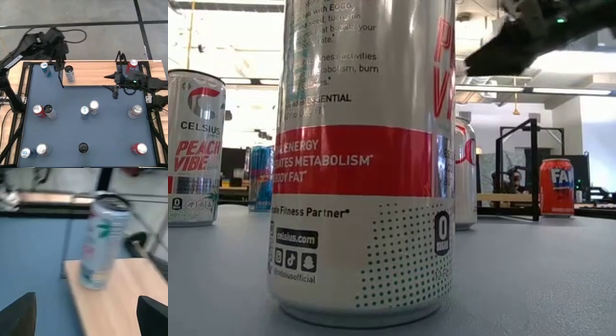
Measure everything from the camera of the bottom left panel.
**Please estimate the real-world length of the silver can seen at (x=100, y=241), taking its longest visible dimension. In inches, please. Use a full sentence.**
End to end, the silver can seen at (x=100, y=241) spans about 6.4 in.

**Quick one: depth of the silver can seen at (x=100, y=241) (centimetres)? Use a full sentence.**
From the lens, the silver can seen at (x=100, y=241) is about 33.2 cm away.

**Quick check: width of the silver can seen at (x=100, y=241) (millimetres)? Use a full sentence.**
To fit around the silver can seen at (x=100, y=241), the fingers should spread 58 mm.

